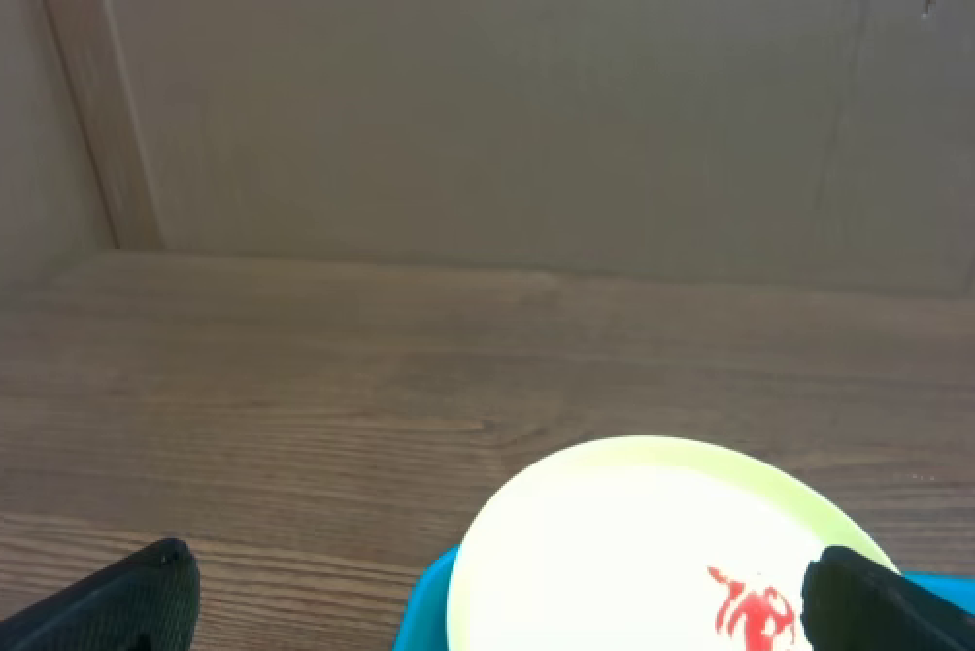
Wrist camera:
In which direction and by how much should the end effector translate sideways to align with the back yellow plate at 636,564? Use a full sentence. Relative to the jaws, the side-to-side position of the back yellow plate at 636,564 is 6.0cm to the right.
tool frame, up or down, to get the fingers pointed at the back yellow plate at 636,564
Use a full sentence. For pointing at the back yellow plate at 636,564, the required vertical shift in the tool frame is down.
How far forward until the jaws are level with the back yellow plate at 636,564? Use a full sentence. The along-axis distance from the fingertips to the back yellow plate at 636,564 works out to 14.3cm.
